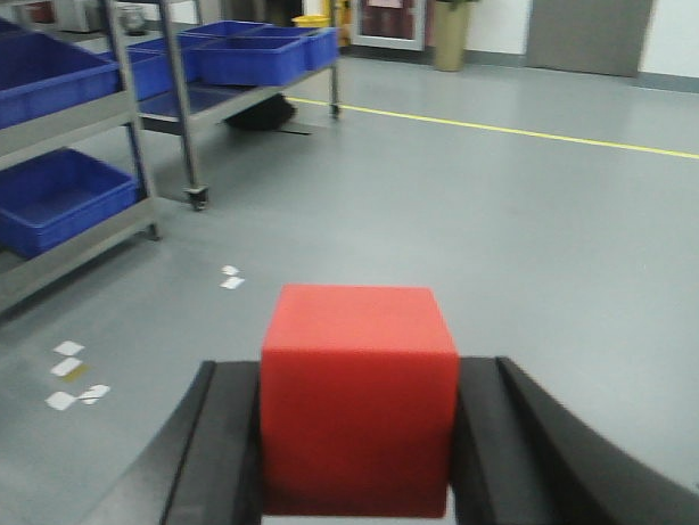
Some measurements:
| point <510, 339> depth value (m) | 1.63 |
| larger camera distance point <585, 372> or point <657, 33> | point <657, 33> |
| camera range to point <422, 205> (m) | 2.39 |
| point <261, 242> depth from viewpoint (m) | 2.17 |
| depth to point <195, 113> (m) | 2.39 |
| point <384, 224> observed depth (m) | 2.25 |
